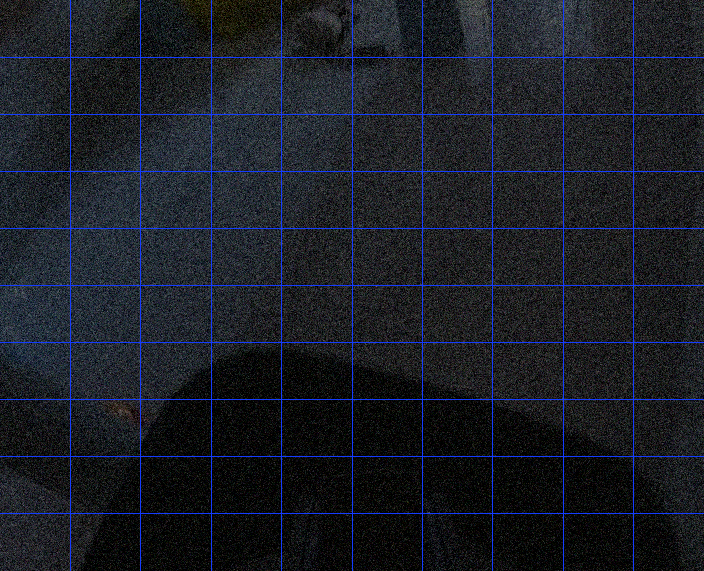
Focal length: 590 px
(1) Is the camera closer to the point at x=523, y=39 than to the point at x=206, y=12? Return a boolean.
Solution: true
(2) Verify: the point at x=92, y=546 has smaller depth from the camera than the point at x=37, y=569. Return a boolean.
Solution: true
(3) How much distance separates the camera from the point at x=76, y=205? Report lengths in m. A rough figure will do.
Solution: 0.79
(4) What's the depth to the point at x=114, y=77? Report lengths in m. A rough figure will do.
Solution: 0.89
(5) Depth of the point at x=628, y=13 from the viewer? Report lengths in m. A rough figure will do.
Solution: 0.73
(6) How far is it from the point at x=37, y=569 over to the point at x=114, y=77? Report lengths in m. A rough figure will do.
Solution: 0.75
